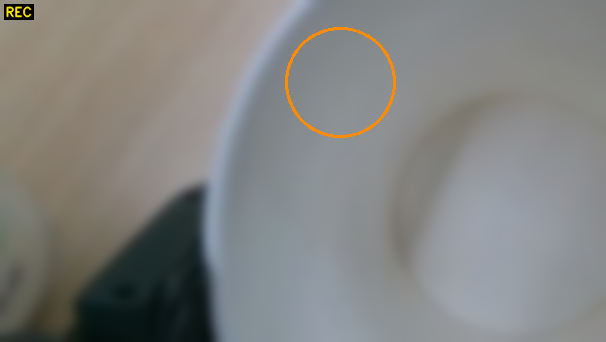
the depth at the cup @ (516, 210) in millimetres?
121 millimeters
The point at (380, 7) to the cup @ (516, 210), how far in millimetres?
57 millimeters
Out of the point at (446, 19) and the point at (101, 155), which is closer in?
the point at (446, 19)
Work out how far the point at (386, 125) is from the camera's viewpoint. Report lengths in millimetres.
105 millimeters
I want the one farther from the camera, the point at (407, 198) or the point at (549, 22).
the point at (407, 198)
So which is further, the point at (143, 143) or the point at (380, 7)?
the point at (143, 143)
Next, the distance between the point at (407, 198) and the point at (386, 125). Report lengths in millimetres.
26 millimeters
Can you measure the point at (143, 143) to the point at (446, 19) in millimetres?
114 millimeters
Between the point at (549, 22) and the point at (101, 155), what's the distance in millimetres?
131 millimeters
